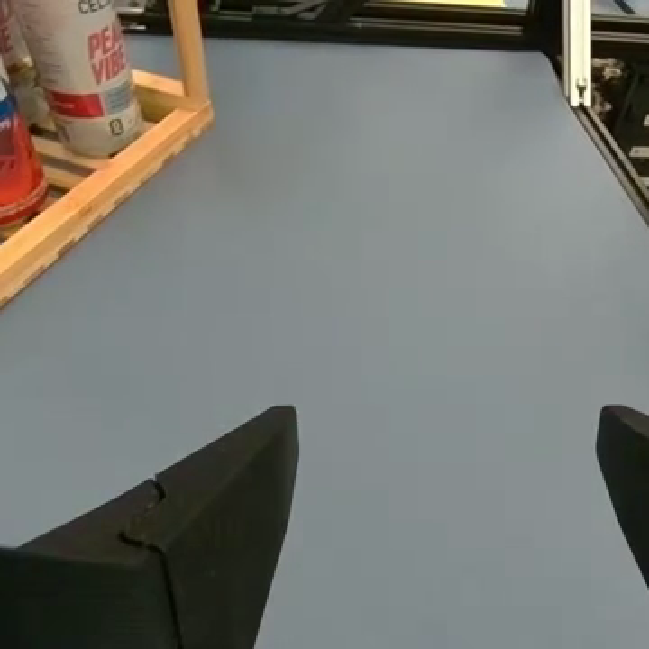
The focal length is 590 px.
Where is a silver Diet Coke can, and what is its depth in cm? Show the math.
Pixel: (71, 27)
Opposite edges: (42, 84), (125, 56)
Apparent span = sqrt((125 - 42)^2 + (84 - 56)^2) = 88 px
Actual span: about 5.3 cm
Distance from the camera = focal length * actual span / apparent span = 590 * 5.3 / 88 = 35.5 cm
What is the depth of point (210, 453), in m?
0.083
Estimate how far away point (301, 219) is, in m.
0.385
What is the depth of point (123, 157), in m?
0.376
